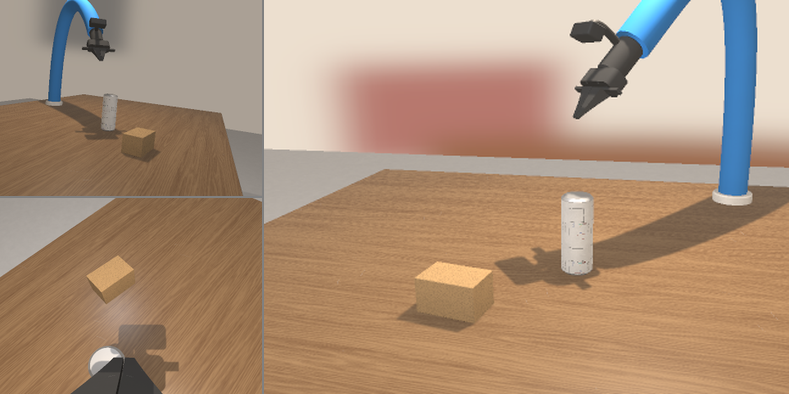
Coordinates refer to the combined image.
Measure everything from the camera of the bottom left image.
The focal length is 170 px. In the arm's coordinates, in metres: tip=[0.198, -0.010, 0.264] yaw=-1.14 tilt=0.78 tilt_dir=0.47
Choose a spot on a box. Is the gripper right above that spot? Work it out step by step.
Box: pixel (112, 279)
Where the gripper would land, going straight down: (138, 385)
Offset right in the picture ≈ -0.062 m
Offset up in the picture ≈ 0.225 m
Picture right, in the arm's axes = (cos(yaw), sin(yaw)) = (cos(-1.14), sin(-1.14)) = (0.418, -0.909)
Picture up, in the arm's axes = (-sin(yaw), cos(yaw)) = (0.909, 0.418)
Move = offset right × picture right + offset up × picture up = -0.062 × (0.418, -0.909) + 0.225 × (0.909, 0.418) = (0.179, 0.150) m
Target = tip + move = (0.198, -0.010) + (0.179, 0.150) = (0.377, 0.140) m
Length of the move = √(0.179² + 0.150²) = 0.234 m
Lined up (within 0.02 m)? 0.234 ≥ 0.02, so no
